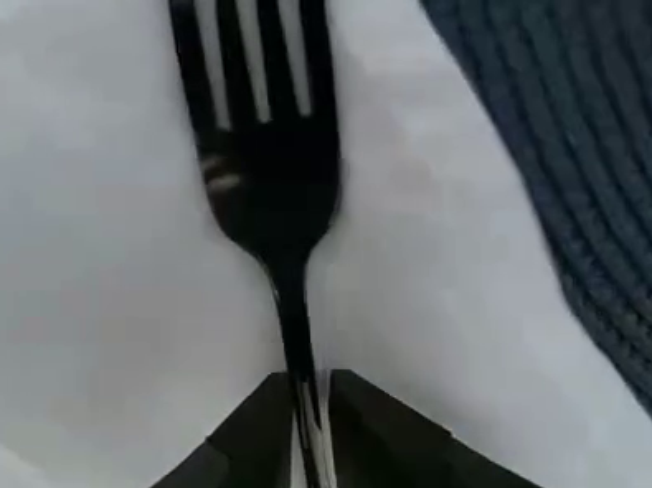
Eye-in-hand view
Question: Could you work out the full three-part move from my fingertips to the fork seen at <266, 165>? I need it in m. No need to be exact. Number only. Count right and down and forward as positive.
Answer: [-0.01, -0.05, 0.01]

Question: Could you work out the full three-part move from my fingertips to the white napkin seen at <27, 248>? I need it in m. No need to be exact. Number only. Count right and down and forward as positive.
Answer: [-0.06, -0.03, 0.01]

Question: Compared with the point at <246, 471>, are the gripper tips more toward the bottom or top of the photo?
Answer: top

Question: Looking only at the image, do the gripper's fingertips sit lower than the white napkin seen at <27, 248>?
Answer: yes

